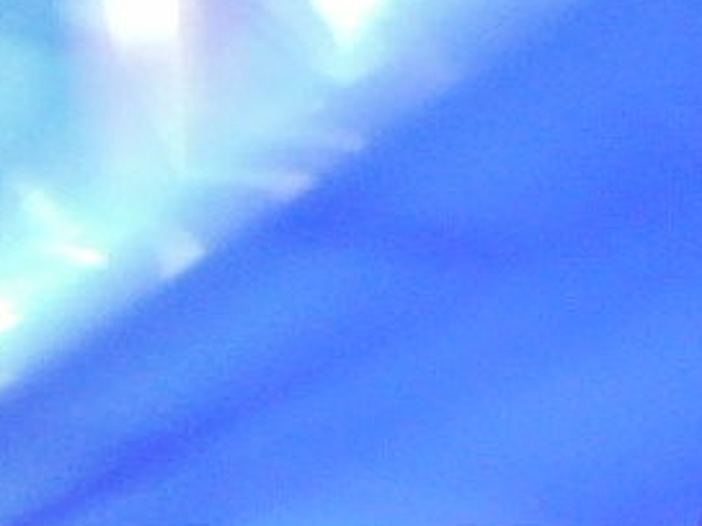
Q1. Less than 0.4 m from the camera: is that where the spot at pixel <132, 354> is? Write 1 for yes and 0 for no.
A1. 1

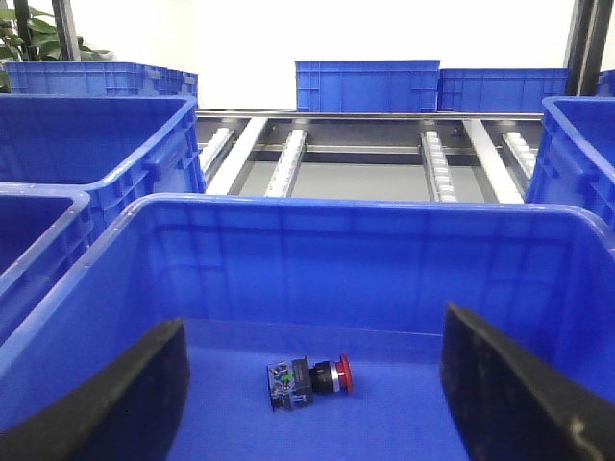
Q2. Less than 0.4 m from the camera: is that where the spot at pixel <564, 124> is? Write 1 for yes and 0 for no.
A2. 0

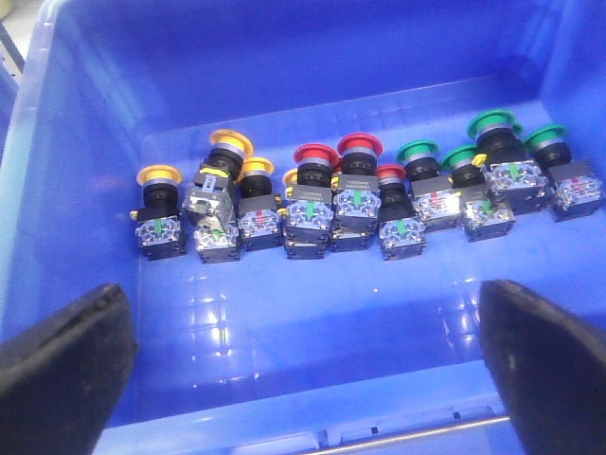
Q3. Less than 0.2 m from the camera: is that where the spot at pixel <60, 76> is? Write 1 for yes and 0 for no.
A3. 0

